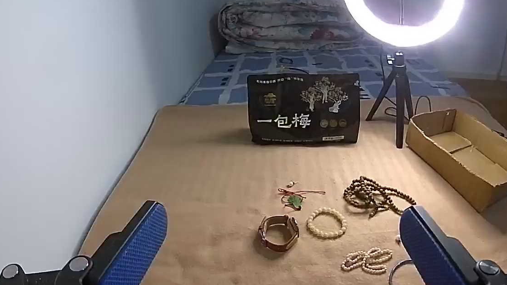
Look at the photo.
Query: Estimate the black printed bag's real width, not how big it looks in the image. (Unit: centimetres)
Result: The real-world width of the black printed bag is close to 14.6 centimetres.
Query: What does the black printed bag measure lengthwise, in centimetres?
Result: Taking its longest dimension, the black printed bag measures about 23.4 centimetres.
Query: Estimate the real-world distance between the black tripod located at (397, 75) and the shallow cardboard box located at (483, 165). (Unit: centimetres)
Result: The vector from the black tripod located at (397, 75) to the shallow cardboard box located at (483, 165) has a length of 27.9 centimetres.
